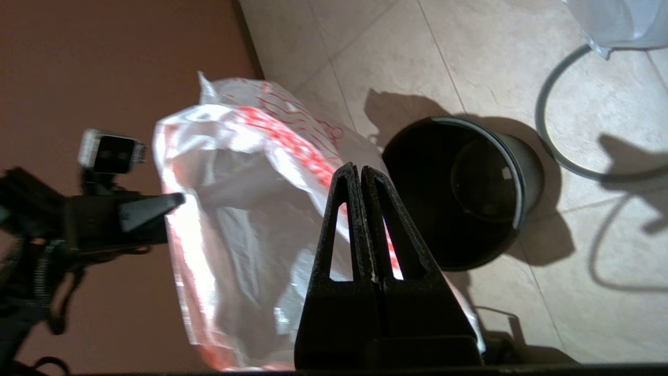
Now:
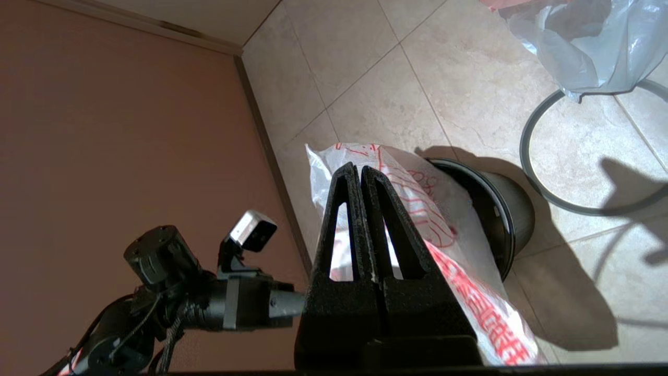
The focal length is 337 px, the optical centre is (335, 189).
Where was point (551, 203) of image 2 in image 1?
[563, 168]
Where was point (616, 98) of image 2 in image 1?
[648, 54]
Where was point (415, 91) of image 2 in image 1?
[427, 43]
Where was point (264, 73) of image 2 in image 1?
[265, 20]
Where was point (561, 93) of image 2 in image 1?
[588, 48]
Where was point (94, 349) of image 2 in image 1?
moved
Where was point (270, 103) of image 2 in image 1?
[270, 53]
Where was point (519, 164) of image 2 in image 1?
[533, 125]
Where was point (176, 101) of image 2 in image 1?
[171, 48]
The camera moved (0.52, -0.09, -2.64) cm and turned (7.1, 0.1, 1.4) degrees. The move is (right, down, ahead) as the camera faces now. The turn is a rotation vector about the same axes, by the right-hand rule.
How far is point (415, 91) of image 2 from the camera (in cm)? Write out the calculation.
In image 1: (427, 43)
Lens distortion: small
Without the rotation = (427, 43) rotated by (-7.1, -0.1, -1.4) degrees = (419, 88)
Disparity in x = 419 - 415 = 4 px, too small to triangulate
Estimated depth ≈ 86.5 cm
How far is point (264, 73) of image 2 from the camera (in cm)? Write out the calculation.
In image 1: (265, 20)
Lens distortion: small
Without the rotation = (265, 20) rotated by (-7.1, -0.1, -1.4) degrees = (265, 71)
Disparity in y = 71 - 73 = -2 px, too small to triangulate
Estimated depth ≈ 127.2 cm
